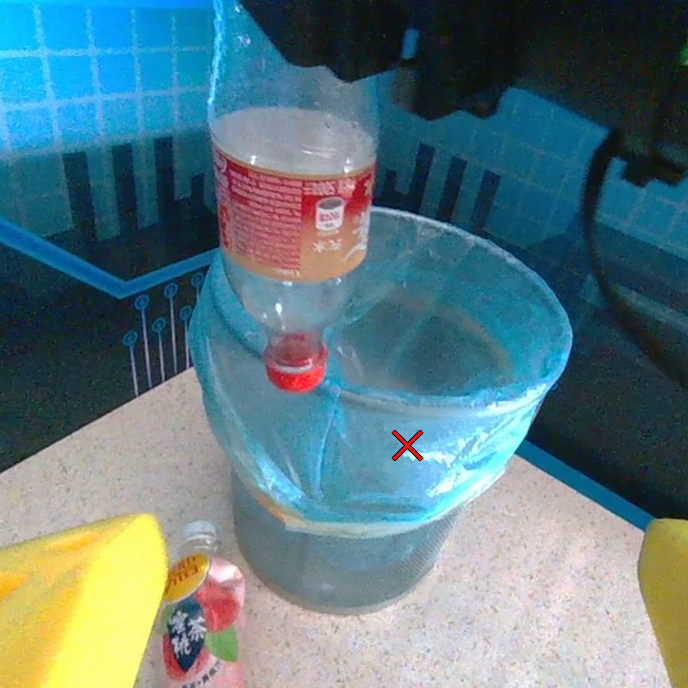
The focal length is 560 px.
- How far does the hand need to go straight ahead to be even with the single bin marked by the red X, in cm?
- Approximately 19.2cm.
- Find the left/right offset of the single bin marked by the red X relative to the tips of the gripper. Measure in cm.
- 0.4cm to the right.
